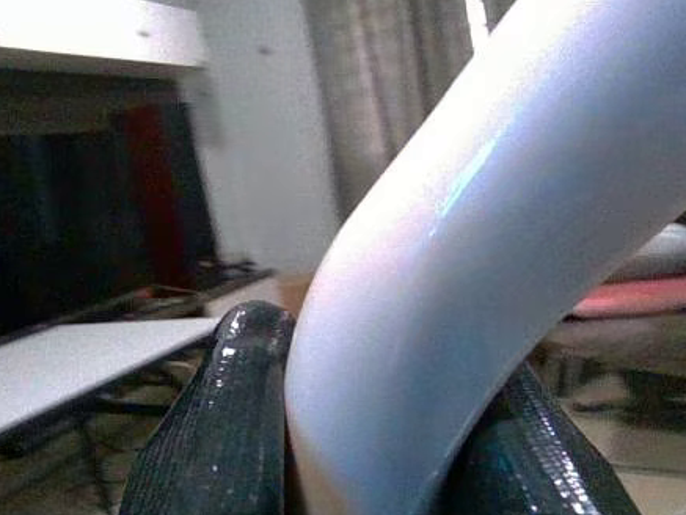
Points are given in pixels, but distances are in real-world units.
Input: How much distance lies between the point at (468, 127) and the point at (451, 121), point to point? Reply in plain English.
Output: Approximately 0.3 centimeters.
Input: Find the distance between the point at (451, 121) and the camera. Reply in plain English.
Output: Roughly 6.5 centimeters from the viewpoint.
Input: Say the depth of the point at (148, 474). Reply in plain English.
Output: I'd estimate 5.7 centimeters.
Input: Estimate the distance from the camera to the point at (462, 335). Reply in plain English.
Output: It's about 6.1 centimeters away.
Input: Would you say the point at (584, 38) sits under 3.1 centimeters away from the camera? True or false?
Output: false
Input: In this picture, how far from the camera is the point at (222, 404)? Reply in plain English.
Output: Roughly 6.0 centimeters from the viewpoint.
